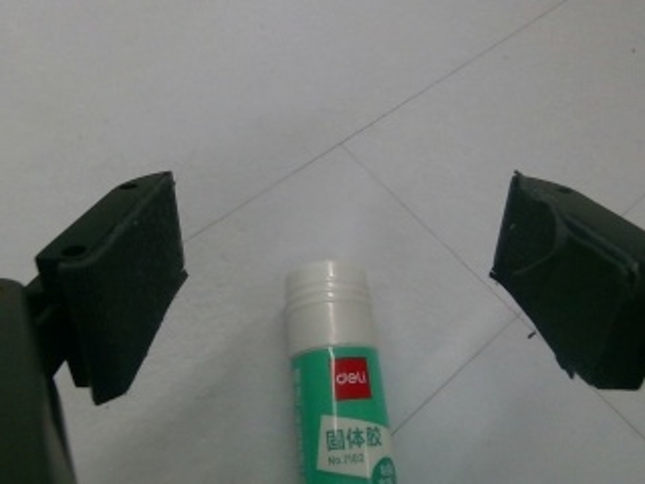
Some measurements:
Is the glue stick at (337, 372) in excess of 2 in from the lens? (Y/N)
Y
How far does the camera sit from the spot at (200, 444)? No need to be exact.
about 12 cm
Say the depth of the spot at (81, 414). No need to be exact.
about 13 cm
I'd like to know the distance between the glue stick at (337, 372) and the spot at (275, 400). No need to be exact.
about 3 cm
